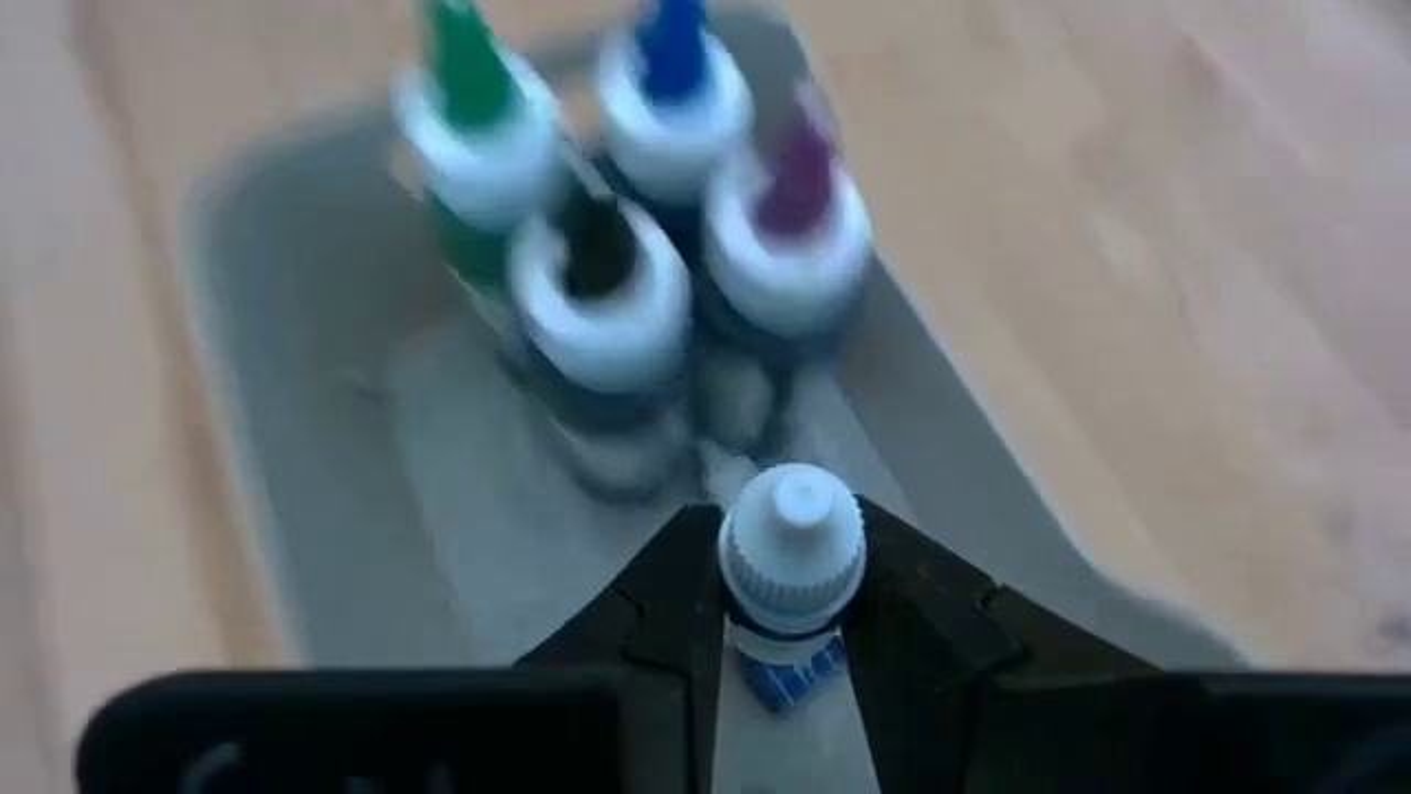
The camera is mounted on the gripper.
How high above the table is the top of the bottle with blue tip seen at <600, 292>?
approximately 10.5 cm

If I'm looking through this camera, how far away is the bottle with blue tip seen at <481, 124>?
approximately 12.3 cm

